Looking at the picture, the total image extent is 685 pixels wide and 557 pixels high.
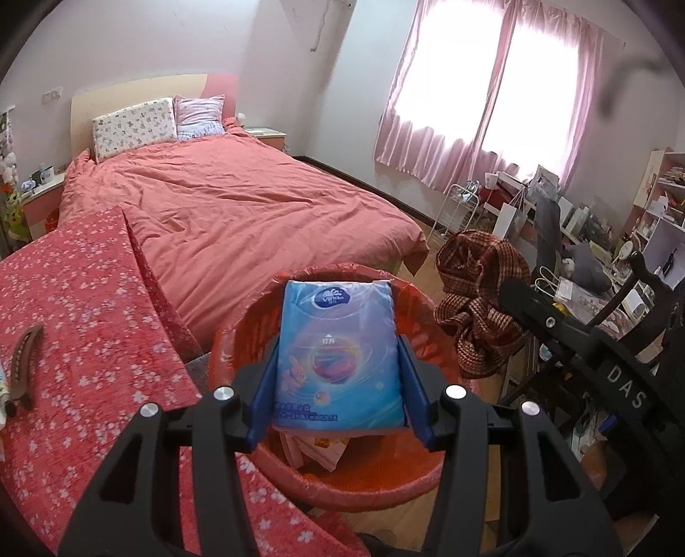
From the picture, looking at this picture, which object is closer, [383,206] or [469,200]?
[383,206]

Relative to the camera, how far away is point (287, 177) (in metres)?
1.209

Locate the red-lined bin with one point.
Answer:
[364,480]

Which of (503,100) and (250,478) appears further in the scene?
(503,100)

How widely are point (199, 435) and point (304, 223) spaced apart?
857 millimetres

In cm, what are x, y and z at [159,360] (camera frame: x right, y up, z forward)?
(-15.1, -6.7, 17.2)

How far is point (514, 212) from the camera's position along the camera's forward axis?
136.3 centimetres

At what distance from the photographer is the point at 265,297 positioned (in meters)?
0.271

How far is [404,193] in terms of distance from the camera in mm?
2379

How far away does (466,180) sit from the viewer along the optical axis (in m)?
1.872

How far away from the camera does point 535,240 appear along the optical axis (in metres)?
1.426

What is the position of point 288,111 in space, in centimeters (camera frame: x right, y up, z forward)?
(-57.4, 180.6, 237.0)

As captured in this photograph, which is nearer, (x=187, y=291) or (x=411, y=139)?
(x=187, y=291)

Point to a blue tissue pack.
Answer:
(338,347)

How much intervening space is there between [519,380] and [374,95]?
8.558 ft

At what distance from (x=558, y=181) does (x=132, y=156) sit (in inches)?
112.65

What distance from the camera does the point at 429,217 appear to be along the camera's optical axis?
2.310 metres

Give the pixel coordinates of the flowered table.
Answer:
[86, 300]

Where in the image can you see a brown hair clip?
(24, 364)

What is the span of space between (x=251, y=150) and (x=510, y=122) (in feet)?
6.231

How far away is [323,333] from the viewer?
0.112m
